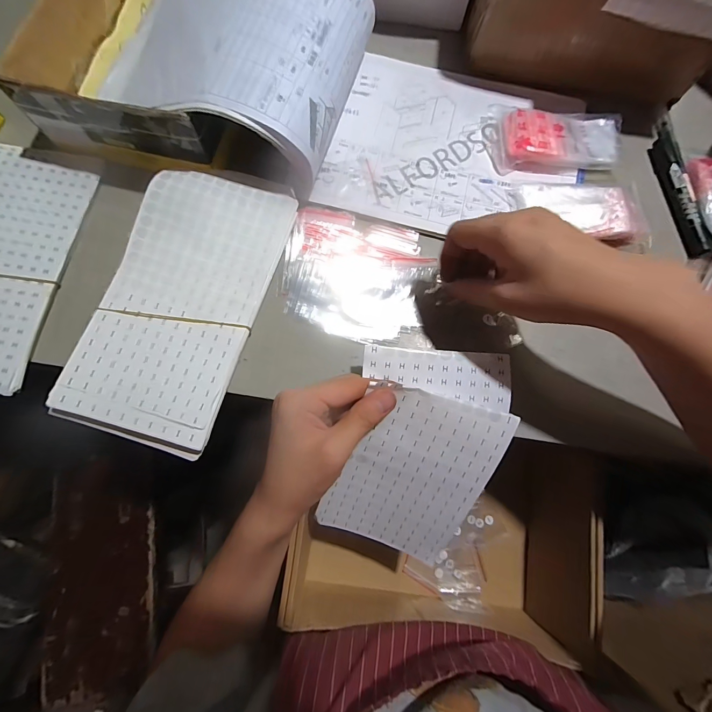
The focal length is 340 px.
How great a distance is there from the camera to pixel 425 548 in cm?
32.8

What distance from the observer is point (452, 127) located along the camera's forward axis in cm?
37.2

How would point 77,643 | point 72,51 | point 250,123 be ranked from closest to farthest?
point 250,123 → point 72,51 → point 77,643

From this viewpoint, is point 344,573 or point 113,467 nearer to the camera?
point 344,573

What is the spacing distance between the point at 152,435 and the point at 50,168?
293 mm

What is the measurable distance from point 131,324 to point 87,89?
264 mm

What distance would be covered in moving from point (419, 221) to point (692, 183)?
289mm

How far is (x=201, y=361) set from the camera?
0.290m

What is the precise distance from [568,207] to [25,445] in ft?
3.239

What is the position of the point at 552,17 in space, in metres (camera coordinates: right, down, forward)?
(0.191, -0.330, 0.332)

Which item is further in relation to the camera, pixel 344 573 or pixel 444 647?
pixel 344 573

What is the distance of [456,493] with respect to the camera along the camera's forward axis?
29.6 cm

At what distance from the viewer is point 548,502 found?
40.1 centimetres

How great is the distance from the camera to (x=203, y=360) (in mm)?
290

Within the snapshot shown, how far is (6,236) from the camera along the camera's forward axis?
319 millimetres

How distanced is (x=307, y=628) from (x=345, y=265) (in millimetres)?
326

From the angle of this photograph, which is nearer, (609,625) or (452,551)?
(452,551)

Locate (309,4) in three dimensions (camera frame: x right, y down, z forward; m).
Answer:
(-0.041, -0.310, 0.301)

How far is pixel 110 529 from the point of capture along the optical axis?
1.724 feet

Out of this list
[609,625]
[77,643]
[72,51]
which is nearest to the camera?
[72,51]

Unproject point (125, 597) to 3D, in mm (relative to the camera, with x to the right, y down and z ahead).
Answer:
(-341, 357, 505)

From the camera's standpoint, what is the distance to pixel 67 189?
33.5cm

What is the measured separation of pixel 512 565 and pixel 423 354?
31.8 centimetres
